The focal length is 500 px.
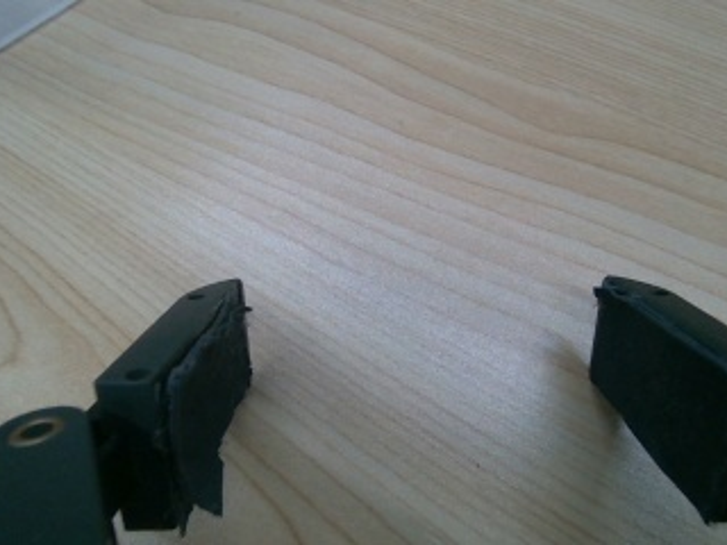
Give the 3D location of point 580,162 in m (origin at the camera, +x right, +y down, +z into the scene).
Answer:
(0.060, -0.030, 0.133)

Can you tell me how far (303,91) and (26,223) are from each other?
0.08m

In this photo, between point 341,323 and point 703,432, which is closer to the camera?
point 703,432

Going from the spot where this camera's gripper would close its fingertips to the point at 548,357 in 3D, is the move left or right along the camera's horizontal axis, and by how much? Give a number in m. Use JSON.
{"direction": "right", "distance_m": 0.028}

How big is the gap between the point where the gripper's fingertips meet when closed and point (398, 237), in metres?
0.02

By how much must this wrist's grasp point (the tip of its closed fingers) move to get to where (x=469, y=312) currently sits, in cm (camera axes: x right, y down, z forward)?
(1.1, 0.3, 0.0)

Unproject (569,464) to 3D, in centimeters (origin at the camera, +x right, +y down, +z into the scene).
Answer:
(4.1, 3.8, 9.6)

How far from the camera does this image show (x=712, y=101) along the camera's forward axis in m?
0.14

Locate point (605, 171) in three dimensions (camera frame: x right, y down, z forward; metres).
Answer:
(0.066, -0.027, 0.131)

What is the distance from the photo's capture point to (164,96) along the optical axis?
14.9cm

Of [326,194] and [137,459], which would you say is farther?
[326,194]

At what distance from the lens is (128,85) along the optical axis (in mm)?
152

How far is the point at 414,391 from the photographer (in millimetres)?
104

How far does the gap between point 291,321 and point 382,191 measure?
0.138 feet

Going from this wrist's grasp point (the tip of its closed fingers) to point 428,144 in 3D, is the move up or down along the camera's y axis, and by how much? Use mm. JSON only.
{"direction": "up", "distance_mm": 42}

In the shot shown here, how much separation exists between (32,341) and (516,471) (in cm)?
10.6

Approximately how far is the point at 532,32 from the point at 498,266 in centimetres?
9.2

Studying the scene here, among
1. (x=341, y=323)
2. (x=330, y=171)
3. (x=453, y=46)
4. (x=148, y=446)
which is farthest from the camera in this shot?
(x=453, y=46)

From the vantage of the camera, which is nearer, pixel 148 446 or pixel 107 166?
pixel 148 446

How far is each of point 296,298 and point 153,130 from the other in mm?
70

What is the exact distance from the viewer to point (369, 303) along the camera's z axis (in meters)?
0.11

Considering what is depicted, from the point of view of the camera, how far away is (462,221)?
0.12m

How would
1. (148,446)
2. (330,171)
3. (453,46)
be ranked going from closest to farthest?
1. (148,446)
2. (330,171)
3. (453,46)

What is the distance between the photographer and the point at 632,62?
153 mm

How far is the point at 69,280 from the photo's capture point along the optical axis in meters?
0.12

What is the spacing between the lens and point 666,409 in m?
0.07

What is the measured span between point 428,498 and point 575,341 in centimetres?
4.7
